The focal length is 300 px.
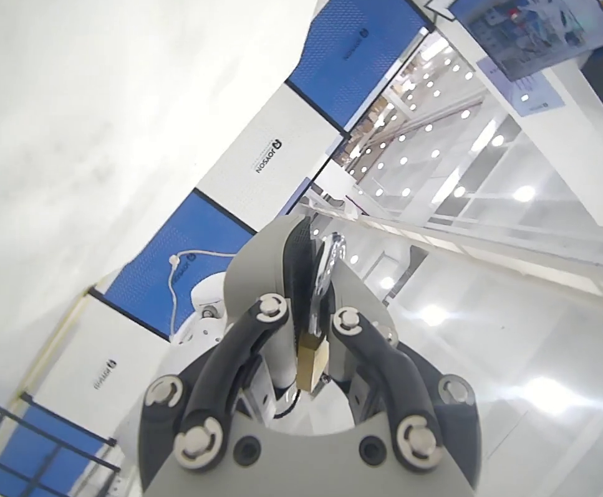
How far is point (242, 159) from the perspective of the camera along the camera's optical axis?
303.4 cm

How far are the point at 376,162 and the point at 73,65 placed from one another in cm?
655.4

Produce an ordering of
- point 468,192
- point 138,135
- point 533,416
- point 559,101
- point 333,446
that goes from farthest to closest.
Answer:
point 468,192 → point 533,416 → point 559,101 → point 138,135 → point 333,446

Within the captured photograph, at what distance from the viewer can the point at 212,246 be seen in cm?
315.9

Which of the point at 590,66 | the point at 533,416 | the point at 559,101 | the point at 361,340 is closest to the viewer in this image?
the point at 361,340

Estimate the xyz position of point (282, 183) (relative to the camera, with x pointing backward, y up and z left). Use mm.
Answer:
(-3094, 674, 191)

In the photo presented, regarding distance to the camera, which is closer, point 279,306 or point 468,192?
point 279,306

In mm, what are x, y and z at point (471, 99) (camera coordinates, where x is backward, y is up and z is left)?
(-4698, 2480, -2823)

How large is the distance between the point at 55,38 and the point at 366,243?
6.538 metres

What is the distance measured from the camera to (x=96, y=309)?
3.288 metres

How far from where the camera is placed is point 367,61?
9.652 ft

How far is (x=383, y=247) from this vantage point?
6.174m

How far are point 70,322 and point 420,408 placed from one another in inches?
164.55

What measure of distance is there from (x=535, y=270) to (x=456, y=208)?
5.145 feet

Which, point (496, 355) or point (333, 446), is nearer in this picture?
point (333, 446)

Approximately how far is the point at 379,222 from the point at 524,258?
253.6cm

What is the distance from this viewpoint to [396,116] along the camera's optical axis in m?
5.953

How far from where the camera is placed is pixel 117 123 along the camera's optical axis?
0.227 m

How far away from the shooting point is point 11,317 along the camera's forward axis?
0.313 m

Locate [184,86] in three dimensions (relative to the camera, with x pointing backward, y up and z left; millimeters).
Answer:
(-279, 152, 110)

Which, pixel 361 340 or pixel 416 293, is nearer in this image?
pixel 361 340

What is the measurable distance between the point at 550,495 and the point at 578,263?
3.159m

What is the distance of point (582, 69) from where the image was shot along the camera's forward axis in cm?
247.6
